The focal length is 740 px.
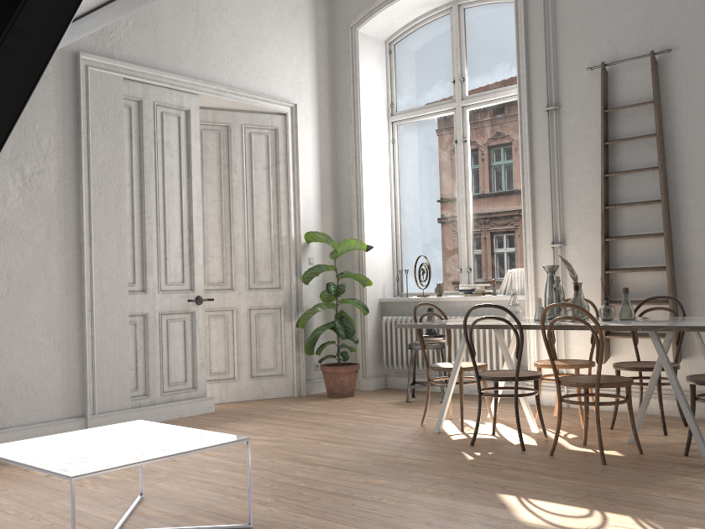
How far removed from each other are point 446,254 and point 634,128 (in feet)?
7.67

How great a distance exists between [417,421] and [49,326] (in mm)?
2864

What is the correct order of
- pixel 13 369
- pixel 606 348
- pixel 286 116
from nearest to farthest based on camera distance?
pixel 13 369
pixel 606 348
pixel 286 116

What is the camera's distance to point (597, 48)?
6.13 metres

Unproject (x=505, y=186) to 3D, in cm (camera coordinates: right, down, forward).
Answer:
(147, -75, 722)

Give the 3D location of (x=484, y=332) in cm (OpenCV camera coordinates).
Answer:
(123, 64, 694)

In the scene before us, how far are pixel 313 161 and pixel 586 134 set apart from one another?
9.10 ft

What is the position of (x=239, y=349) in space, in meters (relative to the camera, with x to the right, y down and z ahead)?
(-1.08, 0.82, 7.11)

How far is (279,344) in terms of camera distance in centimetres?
731

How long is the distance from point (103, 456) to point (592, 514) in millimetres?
2122

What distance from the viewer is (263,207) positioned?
731 centimetres

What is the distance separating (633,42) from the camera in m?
5.94

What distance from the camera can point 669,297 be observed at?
215 inches

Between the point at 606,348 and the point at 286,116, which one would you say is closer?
the point at 606,348

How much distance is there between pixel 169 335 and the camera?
626 centimetres

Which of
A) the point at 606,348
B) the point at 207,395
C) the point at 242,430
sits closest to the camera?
the point at 242,430

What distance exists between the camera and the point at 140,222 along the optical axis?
6.11 m

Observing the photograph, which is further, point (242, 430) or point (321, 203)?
point (321, 203)

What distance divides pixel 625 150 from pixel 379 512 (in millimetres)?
3853

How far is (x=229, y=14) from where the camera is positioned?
6.92 m

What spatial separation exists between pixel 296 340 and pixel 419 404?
145cm

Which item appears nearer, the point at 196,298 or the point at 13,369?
the point at 13,369

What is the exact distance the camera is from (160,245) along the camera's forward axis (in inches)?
246
